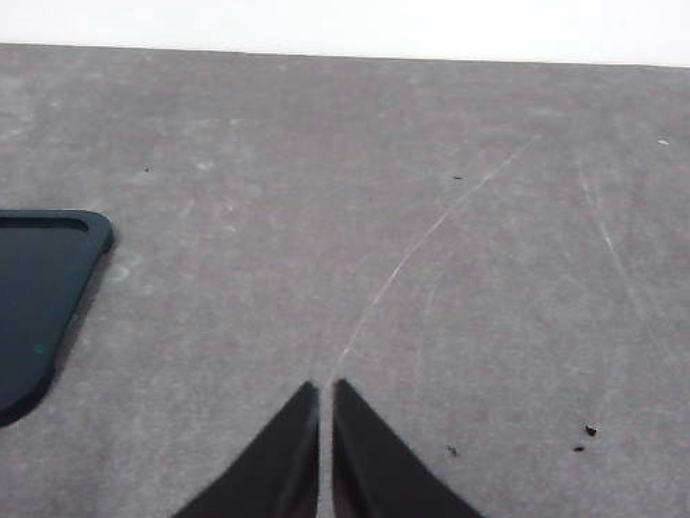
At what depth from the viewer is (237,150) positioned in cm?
47.4

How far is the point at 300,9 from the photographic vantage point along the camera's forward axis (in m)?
0.653

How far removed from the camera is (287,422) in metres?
0.103

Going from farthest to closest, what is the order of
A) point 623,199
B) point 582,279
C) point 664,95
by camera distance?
point 664,95 > point 623,199 > point 582,279

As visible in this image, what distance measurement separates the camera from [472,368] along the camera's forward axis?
11.73 inches

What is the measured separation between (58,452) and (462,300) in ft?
0.678

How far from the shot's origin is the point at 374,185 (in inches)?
17.47

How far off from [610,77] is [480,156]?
27.6 centimetres

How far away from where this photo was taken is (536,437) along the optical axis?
10.55 inches

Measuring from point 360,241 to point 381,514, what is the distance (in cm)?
30.9

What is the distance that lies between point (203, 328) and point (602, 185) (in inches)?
12.41

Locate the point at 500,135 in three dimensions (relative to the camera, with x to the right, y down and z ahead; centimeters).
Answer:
(13.0, -10.4, 53.4)

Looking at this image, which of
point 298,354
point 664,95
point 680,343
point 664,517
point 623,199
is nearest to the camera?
point 664,517

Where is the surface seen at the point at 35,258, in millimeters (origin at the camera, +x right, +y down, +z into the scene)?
(-169, 0, 340)

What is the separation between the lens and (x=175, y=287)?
332 millimetres

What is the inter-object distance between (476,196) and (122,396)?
0.273 meters

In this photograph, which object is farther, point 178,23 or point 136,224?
point 178,23

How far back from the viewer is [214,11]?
648 millimetres

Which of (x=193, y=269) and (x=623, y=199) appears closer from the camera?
(x=193, y=269)

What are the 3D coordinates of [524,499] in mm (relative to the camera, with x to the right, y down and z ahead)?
(67, 90, 242)

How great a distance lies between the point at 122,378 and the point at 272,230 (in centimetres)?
14.0

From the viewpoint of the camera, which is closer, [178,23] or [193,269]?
[193,269]

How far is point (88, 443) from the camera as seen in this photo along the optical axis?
0.247m
